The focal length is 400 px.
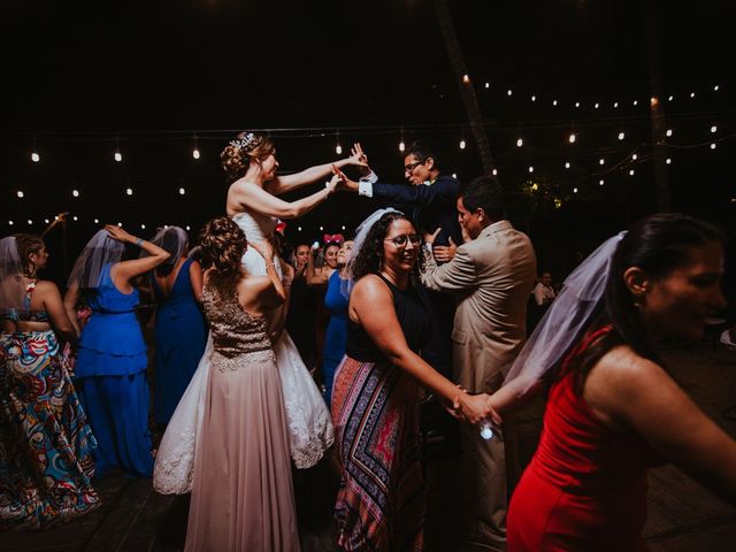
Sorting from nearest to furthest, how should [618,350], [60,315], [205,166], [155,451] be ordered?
[618,350] → [60,315] → [155,451] → [205,166]

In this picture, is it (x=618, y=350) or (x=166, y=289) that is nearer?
(x=618, y=350)

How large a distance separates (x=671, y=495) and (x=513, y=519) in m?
2.57

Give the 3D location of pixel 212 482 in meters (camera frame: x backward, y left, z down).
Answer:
(-2.26, 0.87, 1.15)

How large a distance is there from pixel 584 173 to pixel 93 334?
15151 mm

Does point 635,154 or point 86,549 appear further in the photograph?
point 635,154

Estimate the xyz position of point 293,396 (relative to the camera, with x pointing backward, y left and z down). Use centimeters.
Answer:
(-262, 48, 78)

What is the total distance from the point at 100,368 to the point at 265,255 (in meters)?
2.12

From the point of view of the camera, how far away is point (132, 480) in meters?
3.51

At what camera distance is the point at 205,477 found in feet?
7.41

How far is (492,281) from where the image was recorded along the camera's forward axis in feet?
8.43

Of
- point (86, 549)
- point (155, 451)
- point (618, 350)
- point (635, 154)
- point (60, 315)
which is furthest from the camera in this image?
point (635, 154)

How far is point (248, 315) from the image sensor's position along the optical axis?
2301mm

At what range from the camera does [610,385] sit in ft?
3.59

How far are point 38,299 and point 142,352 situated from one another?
2.99 ft

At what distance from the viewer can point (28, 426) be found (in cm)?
305

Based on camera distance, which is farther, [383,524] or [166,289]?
[166,289]

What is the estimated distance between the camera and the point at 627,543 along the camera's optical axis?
121 cm

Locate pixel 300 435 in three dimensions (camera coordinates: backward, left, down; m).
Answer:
(-2.55, 0.42, 1.01)

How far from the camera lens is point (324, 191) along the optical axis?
2.53 m

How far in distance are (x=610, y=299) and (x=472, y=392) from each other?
1621mm

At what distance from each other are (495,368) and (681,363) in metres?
5.76

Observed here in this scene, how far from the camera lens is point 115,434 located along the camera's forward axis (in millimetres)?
3654
